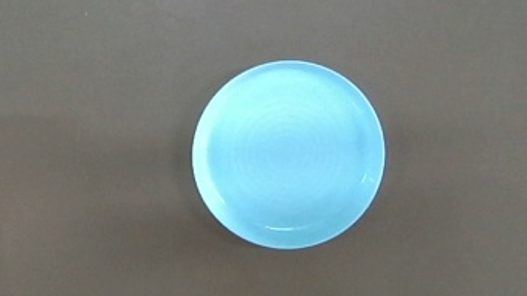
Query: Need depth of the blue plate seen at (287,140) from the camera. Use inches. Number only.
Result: 23.1
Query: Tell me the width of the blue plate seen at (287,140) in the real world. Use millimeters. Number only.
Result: 183
